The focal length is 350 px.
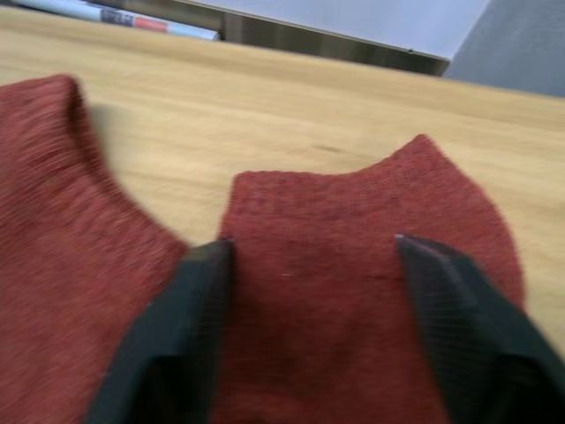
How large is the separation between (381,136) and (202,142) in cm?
6.9

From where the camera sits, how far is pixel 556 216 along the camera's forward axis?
12.3cm

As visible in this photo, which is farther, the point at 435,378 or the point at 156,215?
the point at 156,215

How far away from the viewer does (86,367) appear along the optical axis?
8.2cm

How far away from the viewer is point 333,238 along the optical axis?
106mm

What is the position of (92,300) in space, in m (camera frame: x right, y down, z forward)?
(-0.050, 0.024, 0.091)

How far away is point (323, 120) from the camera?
138mm

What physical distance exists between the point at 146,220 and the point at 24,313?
3.8 cm

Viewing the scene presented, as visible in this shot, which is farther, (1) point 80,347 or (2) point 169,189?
(2) point 169,189

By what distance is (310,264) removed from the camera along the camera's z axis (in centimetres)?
10.0

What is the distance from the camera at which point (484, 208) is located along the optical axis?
0.114 meters

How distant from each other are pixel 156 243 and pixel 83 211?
0.91 inches

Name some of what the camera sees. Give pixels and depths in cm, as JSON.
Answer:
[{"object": "outermost rust-red sock", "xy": [361, 266], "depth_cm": 10.3}]

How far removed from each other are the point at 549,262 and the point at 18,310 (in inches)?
6.32

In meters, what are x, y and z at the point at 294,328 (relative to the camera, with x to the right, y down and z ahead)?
(0.003, 0.032, 0.093)

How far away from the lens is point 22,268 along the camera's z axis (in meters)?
0.093

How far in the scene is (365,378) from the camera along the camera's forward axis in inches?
3.56
